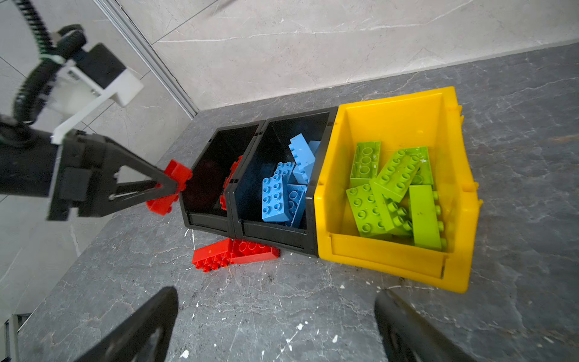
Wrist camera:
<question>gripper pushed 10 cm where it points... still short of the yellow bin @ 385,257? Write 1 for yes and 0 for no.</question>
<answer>0</answer>
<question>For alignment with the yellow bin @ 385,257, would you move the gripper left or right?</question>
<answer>right</answer>
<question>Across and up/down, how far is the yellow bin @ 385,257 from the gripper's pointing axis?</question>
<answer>right: 9.9 cm, down: 5.3 cm</answer>
